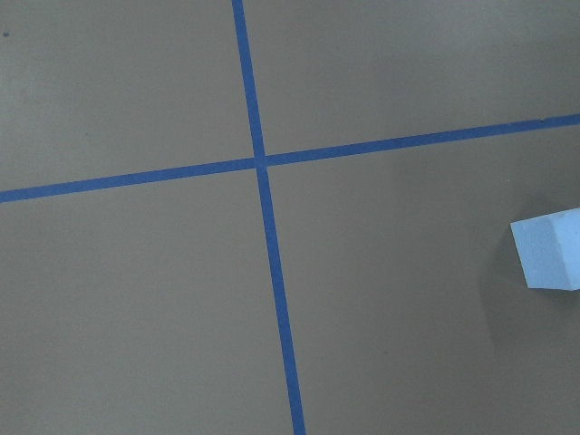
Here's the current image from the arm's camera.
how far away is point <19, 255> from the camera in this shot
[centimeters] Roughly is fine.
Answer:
37
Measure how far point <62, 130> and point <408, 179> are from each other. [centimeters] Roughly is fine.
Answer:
32
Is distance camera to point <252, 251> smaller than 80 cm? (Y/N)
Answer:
Y
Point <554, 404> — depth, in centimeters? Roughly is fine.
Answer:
37
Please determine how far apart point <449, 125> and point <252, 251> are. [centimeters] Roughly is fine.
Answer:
22
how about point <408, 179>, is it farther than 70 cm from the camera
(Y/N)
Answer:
N
